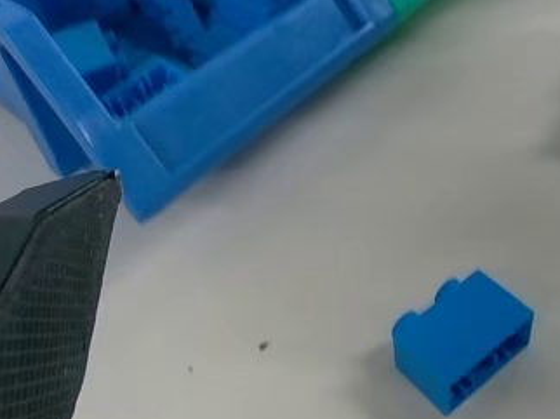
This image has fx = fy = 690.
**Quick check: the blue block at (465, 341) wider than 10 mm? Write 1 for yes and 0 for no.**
1

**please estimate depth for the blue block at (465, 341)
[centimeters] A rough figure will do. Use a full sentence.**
Relative to the camera, the blue block at (465, 341) sits at a depth of 17 cm.

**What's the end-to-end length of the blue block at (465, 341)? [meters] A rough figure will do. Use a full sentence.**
Tip to tip, the blue block at (465, 341) measures about 0.03 m.

